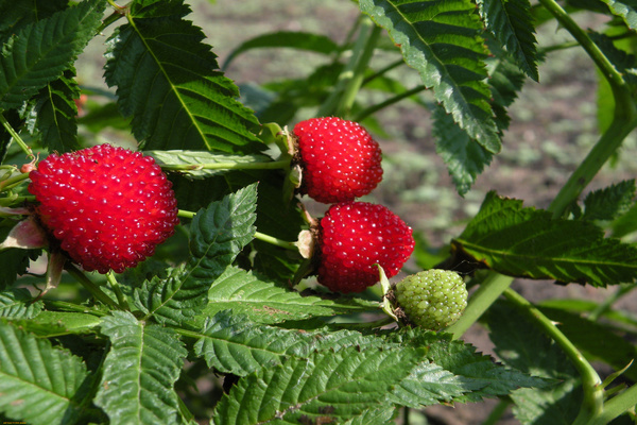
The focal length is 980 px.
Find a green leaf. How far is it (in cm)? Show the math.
Location: (273, 301)
Endpoints: (209, 292), (377, 309)
Size in pixels = √((377 - 209)² + (309 - 292)²) = 169 px
Actual size ≈ 3.7 cm
Depth = focal length · actual size / size in pixels = 980 · 3.7 / 169 = 21.5 cm
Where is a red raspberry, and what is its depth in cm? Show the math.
Location: (104, 205)
Endpoints: (30, 176), (173, 231)
Size in pixels = √((173 - 30)² + (231 - 176)²) = 153 px
Actual size ≈ 3.2 cm
Depth = focal length · actual size / size in pixels = 980 · 3.2 / 153 = 20.5 cm
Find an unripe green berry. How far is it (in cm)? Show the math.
Location: (432, 298)
Endpoints: (396, 298), (466, 298)
Size in pixels = 466 - 396 = 70 px
Actual size ≈ 1.6 cm
Depth = focal length · actual size / size in pixels = 980 · 1.6 / 70 = 22.4 cm
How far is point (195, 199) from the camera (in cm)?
23.7
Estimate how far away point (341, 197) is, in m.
0.24
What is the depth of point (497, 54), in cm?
28.5
